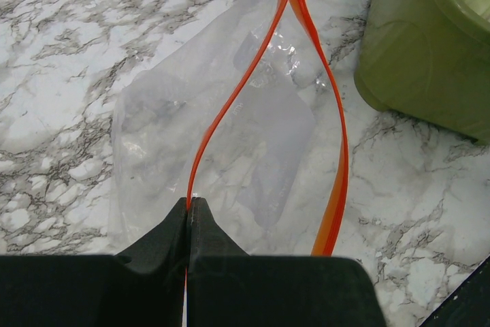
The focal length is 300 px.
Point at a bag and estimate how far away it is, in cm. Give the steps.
Position in the image: (267, 165)
Edges: (114, 120), (344, 128)
Apparent size = √((344 − 114)² + (128 − 120)²) = 230 px
Physical size ≈ 29.9 cm
Depth = focal length × physical size / apparent size = 300 × 29.9 / 230 = 39.0 cm
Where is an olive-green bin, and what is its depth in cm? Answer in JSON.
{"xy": [423, 71], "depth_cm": 30.5}
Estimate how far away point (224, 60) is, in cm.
40.7
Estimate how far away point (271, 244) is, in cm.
34.1
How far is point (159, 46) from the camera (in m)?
0.402
